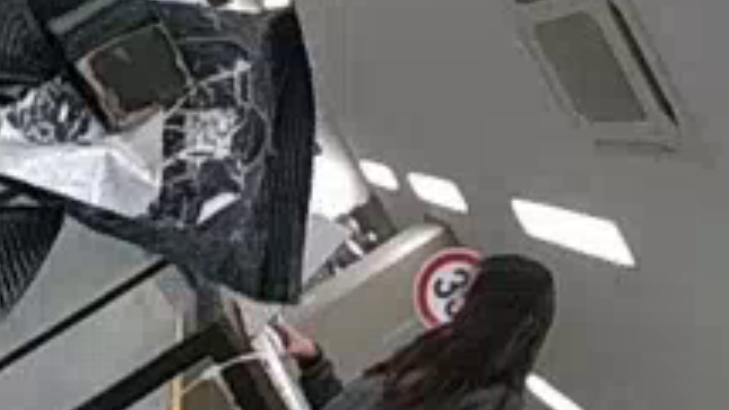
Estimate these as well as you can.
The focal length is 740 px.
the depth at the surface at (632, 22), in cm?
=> 295.8
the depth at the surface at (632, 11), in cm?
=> 293.1
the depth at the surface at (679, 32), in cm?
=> 278.1
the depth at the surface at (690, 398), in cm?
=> 461.2
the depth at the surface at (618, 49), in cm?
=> 314.7
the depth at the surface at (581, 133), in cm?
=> 384.9
